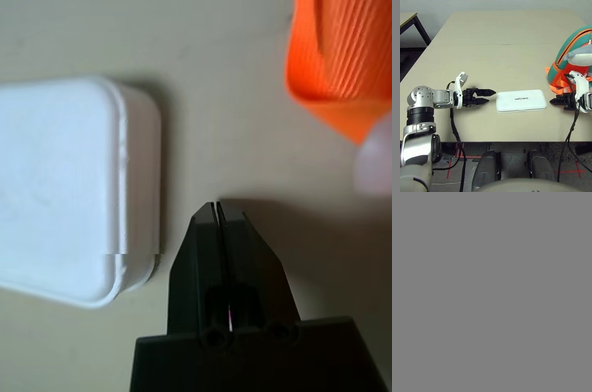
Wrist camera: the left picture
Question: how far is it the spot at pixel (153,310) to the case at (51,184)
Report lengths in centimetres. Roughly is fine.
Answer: 8cm

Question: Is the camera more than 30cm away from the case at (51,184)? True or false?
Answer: false

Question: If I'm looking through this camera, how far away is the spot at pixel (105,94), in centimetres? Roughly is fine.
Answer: 13cm

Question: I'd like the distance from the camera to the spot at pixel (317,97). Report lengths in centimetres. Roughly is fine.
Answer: 10cm

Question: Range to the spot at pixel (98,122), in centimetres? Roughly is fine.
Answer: 13cm

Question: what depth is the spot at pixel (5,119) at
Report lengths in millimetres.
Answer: 155mm

